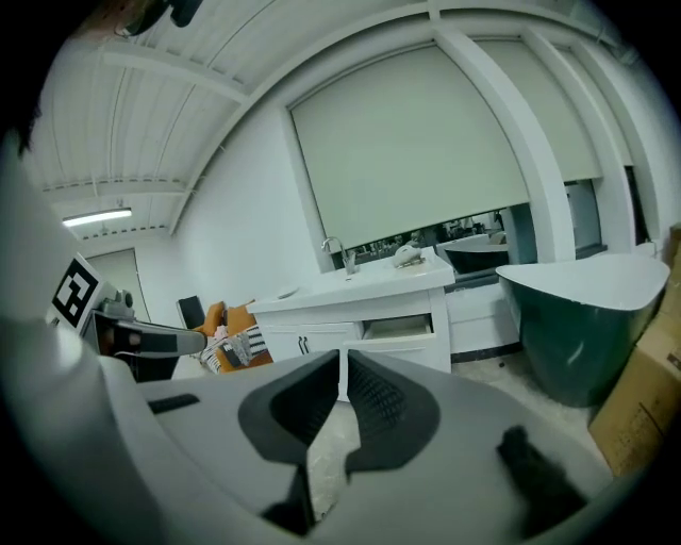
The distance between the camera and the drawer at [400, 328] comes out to 671 mm.
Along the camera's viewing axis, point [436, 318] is 486 mm out.
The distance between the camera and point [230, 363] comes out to 930 mm.
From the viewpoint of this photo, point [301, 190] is 1219 mm away.
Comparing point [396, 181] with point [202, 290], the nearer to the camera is point [396, 181].
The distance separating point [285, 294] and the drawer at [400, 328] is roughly 688 mm.
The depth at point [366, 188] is 1140 mm.
